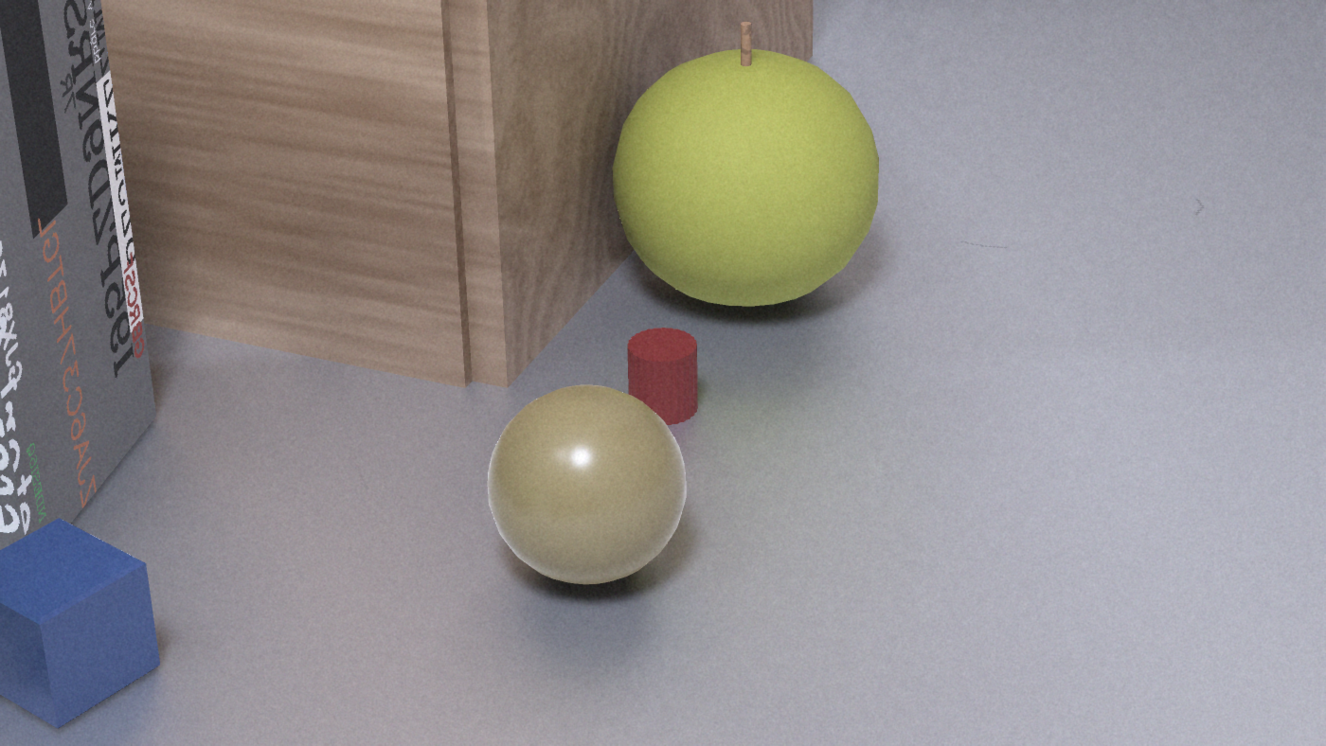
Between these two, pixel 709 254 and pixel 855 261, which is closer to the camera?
pixel 709 254

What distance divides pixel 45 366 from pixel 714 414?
0.15 metres

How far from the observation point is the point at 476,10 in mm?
543

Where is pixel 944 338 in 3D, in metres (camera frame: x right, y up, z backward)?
(0.066, 0.008, -0.605)

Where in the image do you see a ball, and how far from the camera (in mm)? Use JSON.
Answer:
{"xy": [586, 485], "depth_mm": 495}

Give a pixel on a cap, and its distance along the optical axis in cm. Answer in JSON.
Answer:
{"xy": [664, 372], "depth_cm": 56.6}

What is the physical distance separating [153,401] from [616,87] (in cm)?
13.3

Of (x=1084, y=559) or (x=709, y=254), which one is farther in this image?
(x=709, y=254)

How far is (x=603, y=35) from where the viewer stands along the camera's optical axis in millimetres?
604

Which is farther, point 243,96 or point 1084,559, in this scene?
point 243,96

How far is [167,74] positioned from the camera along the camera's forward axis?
1.901 ft

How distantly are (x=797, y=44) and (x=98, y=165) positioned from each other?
0.852 ft

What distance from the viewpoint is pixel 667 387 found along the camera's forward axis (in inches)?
22.37

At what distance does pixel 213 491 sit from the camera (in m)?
0.55

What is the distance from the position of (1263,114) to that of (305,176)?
28.1 cm

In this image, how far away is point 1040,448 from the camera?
1.844ft

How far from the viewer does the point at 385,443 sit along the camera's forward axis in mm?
568

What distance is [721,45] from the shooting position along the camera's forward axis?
67.9 centimetres

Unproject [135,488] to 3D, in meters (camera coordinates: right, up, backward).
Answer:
(-0.113, -0.025, -0.554)
